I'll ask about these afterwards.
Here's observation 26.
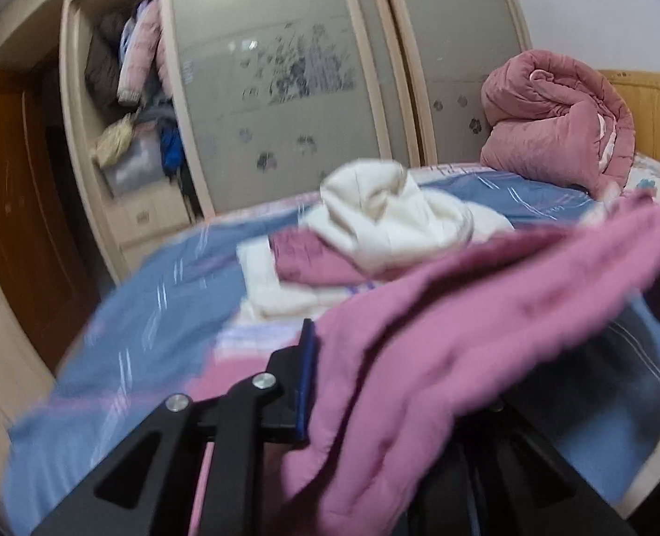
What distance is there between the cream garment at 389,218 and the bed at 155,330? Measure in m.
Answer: 0.392
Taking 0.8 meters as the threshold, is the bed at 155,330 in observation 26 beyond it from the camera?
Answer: no
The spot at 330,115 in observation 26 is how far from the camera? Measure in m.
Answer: 1.028
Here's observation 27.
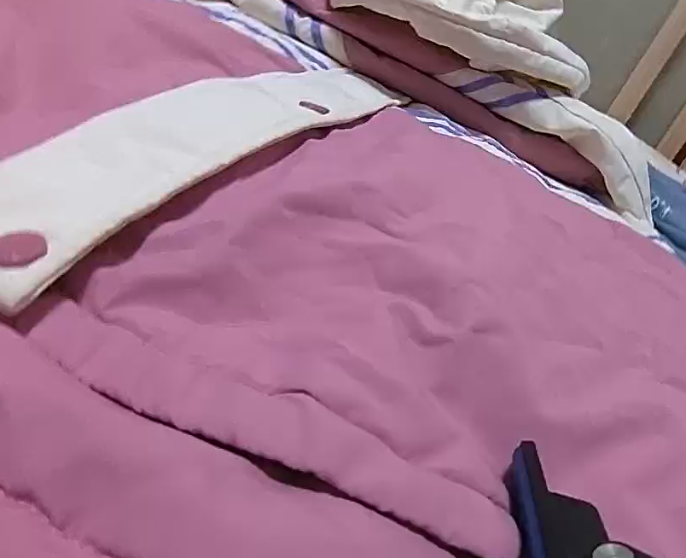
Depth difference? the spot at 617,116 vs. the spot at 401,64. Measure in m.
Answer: 0.660
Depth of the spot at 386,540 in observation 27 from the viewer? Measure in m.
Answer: 0.081
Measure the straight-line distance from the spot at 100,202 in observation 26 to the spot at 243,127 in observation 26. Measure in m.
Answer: 0.796
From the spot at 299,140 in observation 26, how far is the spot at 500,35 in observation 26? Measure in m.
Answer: 1.240
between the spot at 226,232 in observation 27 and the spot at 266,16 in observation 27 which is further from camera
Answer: spot at 266,16 in observation 27
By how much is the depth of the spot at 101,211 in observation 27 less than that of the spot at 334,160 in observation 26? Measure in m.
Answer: 0.983
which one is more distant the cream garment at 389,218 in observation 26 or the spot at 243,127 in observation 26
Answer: spot at 243,127 in observation 26
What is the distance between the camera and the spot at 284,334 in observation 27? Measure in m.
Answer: 0.125
